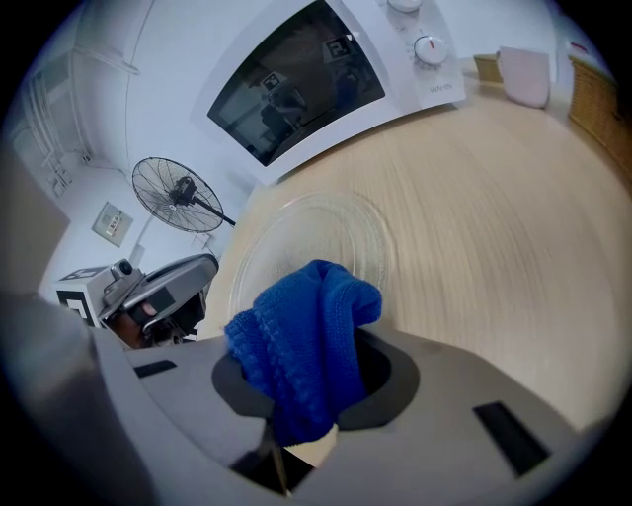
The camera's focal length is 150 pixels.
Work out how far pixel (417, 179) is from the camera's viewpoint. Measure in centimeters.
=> 13.2cm
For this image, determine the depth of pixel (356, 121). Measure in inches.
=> 7.6in
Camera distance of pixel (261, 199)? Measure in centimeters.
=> 38.5cm
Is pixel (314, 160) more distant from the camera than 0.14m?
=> yes
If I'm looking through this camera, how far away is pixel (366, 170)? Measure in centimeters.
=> 18.2cm
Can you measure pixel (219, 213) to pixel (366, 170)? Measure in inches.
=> 51.9in
